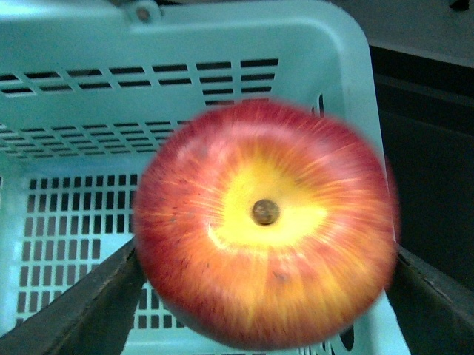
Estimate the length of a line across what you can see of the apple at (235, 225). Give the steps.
Real size ≈ 6.9 cm
Edge pixels: (134, 227), (393, 222)
Size in the image = √((393 − 134)² + (227 − 222)²) = 259 px
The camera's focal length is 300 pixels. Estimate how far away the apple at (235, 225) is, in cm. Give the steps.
Distance = focal length × real size ÷ size in the image = 300 × 6.9 ÷ 259 = 8.0 cm
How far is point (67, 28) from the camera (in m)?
0.165
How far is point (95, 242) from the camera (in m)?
0.329
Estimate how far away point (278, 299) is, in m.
0.064
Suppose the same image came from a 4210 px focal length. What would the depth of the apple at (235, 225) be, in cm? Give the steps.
Distance = focal length × real size ÷ size in the image = 4210 × 6.9 ÷ 259 = 112.2 cm
